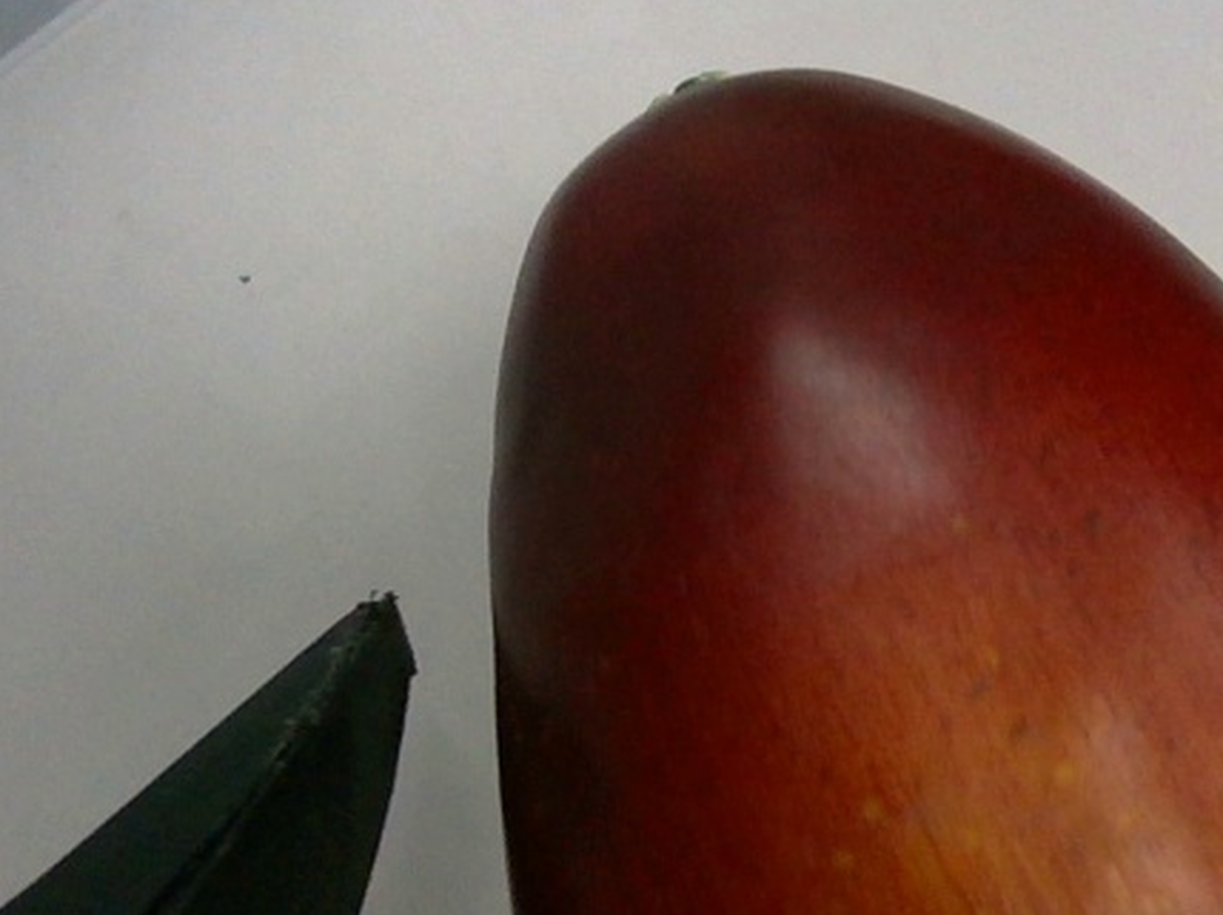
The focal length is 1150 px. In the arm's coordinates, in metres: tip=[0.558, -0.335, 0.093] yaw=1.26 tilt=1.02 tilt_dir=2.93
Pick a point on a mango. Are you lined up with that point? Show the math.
Mango: at (916, 557)
Where the gripper would land, going straight down: (869, 611)
Error right in the image ≈ 0.006 m
Error up in the image ≈ -0.006 m, after correcting for the viewing angle (in raw pixels, the point is above the landing spot)
Image right, in the arm's axes = (cos(yaw), sin(yaw)) = (cos(1.26), sin(1.26)) = (0.306, 0.952)
Image up, in the arm's axes = (-sin(yaw), cos(yaw)) = (-0.952, 0.306)
Move = error right * image right + error up * image up = 0.006 * (0.306, 0.952) + (-0.006) * (-0.952, 0.306) = (0.008, 0.004) m
Goal = tip + move = (0.558, -0.335) + (0.008, 0.004) = (0.566, -0.331) m
Distance to move = sqrt(0.008^2 + 0.004^2) = 0.009 m
Lined up (within 0.02 m)? 0.009 < 0.02, so yes
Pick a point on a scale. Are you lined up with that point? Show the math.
Scale: at (175, 215)
Where the gripper would land, going straight down: (869, 611)
Error right in the image ≈ -0.086 m
Error up in the image ≈ 0.058 m
Image right, in the arm's axes = (cos(yaw), sin(yaw)) = (cos(1.26), sin(1.26)) = (0.306, 0.952)
Image up, in the arm's axes = (-sin(yaw), cos(yaw)) = (-0.952, 0.306)
Move = error right * image right + error up * image up = -0.086 * (0.306, 0.952) + 0.058 * (-0.952, 0.306) = (-0.082, -0.064) m
Goal = tip + move = (0.558, -0.335) + (-0.082, -0.064) = (0.476, -0.399) m
Distance to move = sqrt((-0.082)^2 + (-0.064)^2) = 0.104 m
Lined up (within 0.02 m)? 0.104 >= 0.02, so no
